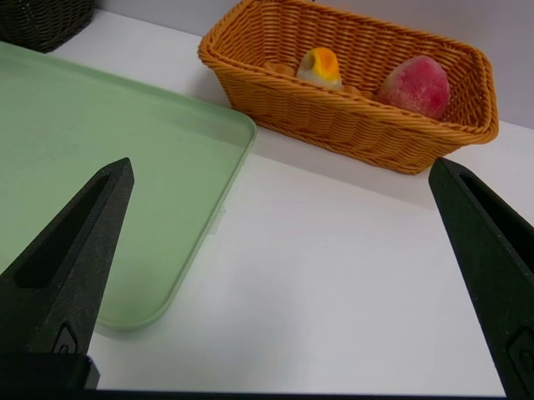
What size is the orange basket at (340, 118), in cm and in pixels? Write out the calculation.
Real span ≈ 29.1 cm
Edges: (203, 38), (498, 128)
Span in the image = sqrt((498 - 203)^2 + (128 - 38)^2) = 308 px
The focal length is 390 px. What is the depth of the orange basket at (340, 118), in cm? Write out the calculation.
Distance = focal length * real span / span in the image = 390 * 29.1 / 308 = 36.8 cm
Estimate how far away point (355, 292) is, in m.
0.317
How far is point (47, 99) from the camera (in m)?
0.435
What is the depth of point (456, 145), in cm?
34.8
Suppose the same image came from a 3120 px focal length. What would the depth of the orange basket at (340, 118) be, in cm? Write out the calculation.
Distance = focal length * real span / span in the image = 3120 * 29.1 / 308 = 294.8 cm
